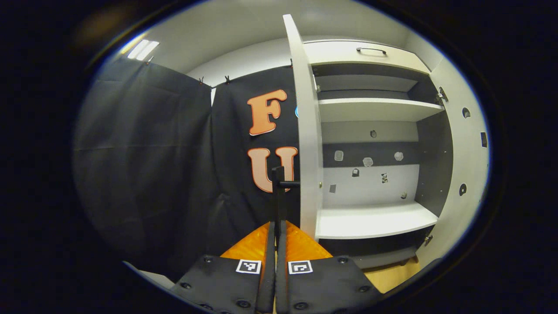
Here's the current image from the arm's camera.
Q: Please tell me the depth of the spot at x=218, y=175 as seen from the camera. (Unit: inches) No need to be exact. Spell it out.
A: Twenty-nine inches
